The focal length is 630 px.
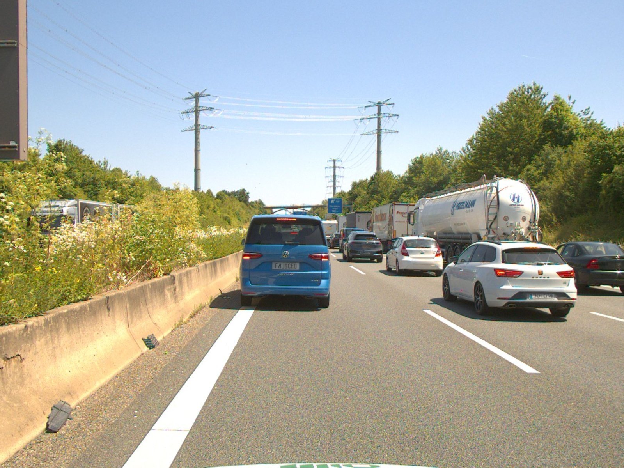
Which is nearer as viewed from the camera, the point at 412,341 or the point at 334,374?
the point at 334,374

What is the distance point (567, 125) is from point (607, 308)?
1952 inches

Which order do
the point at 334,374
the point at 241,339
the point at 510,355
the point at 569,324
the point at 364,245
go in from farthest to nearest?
the point at 364,245, the point at 569,324, the point at 241,339, the point at 510,355, the point at 334,374

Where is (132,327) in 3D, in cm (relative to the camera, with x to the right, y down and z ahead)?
(-221, 110, 770)

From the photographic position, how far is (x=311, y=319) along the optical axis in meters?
11.5

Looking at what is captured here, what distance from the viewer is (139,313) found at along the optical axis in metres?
8.14

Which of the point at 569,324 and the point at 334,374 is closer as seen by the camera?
the point at 334,374

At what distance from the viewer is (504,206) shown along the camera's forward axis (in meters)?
25.0

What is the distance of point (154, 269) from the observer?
970 cm

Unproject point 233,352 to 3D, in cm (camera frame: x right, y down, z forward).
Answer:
(-100, 144, 799)

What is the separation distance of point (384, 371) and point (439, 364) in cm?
87

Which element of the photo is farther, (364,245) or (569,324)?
(364,245)

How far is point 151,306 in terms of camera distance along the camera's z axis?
8.82m

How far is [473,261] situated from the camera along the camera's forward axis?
538 inches

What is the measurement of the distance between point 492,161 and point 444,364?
55756 millimetres

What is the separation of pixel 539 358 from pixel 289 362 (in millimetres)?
3173

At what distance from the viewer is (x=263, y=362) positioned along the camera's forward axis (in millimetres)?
7620

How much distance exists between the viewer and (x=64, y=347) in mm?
5483

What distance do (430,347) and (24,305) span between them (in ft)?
18.2

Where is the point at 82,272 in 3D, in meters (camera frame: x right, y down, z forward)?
(-2.58, 0.41, 7.03)

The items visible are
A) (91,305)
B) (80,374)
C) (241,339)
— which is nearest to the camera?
(80,374)

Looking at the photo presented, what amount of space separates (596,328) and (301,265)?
5.37 meters

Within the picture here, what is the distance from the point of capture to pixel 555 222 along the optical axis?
48847 millimetres
